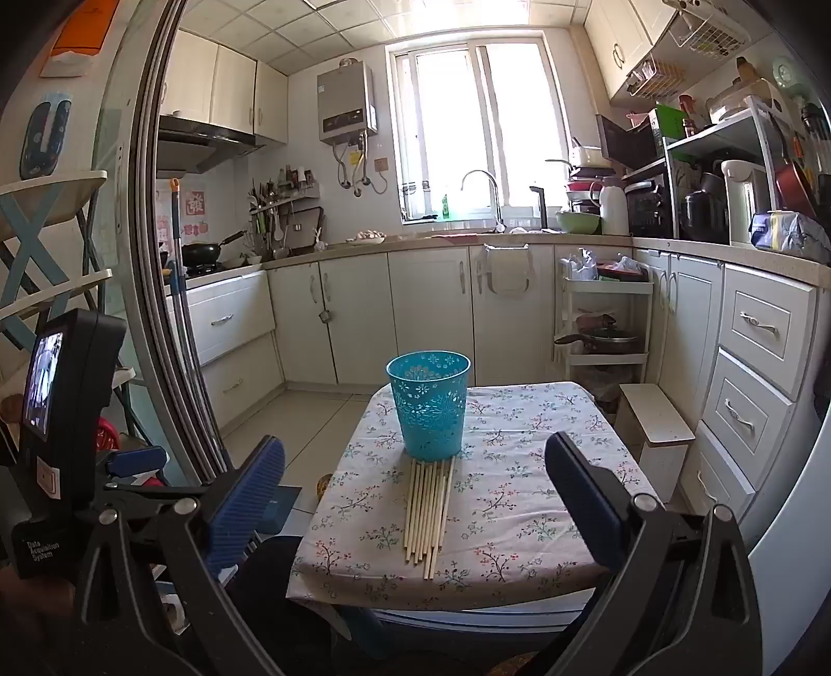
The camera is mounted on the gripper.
width of the teal basket: 10.8 cm
the teal basket span: 19.2 cm
distance between the teal basket at <428, 384> and the floral cloth at <514, 545>: 25.1 cm
deeper of the floral cloth and the teal basket: The teal basket
